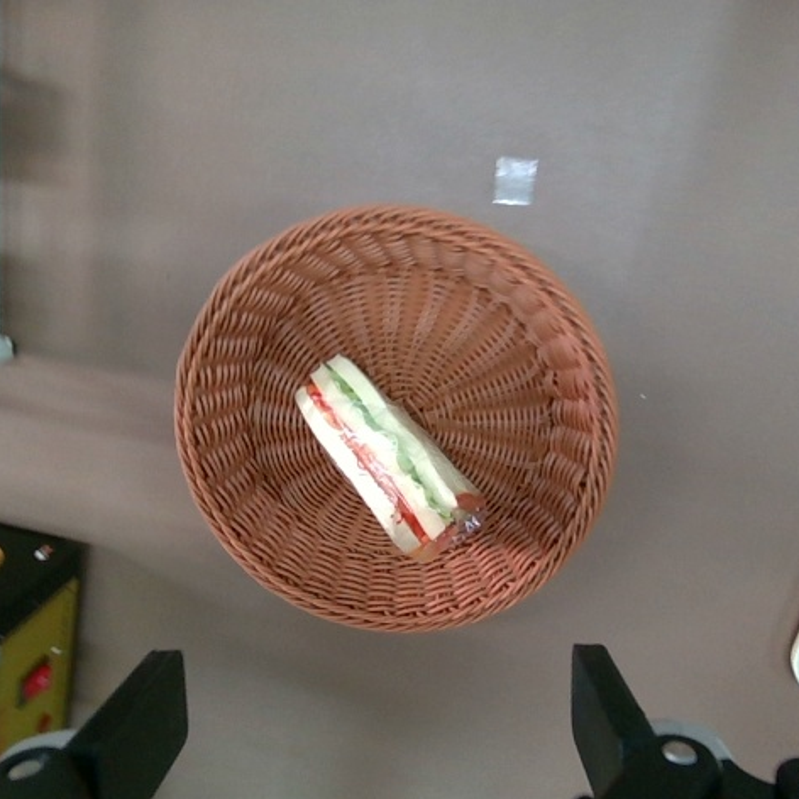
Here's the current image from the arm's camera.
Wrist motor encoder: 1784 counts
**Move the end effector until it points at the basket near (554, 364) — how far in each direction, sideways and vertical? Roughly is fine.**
Right: 103mm, up: 39mm

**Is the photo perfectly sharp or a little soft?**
A little soft

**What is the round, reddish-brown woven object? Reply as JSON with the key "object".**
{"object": "basket"}

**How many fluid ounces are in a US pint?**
16 fluid ounces

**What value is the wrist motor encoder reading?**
The wrist motor encoder reads 1784 counts.

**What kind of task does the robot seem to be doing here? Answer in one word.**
Picking

